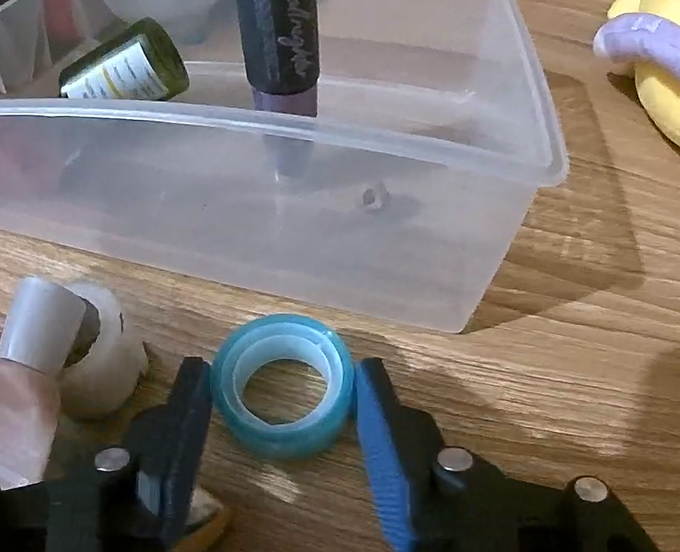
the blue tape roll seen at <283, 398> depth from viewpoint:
135 mm
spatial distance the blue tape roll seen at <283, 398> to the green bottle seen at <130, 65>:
151 mm
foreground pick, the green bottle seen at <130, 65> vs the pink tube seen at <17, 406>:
the pink tube
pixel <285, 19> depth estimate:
123 mm
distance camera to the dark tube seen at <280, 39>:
128 mm
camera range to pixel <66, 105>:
100 mm
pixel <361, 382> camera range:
115 mm
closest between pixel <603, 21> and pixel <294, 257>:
pixel <294, 257>
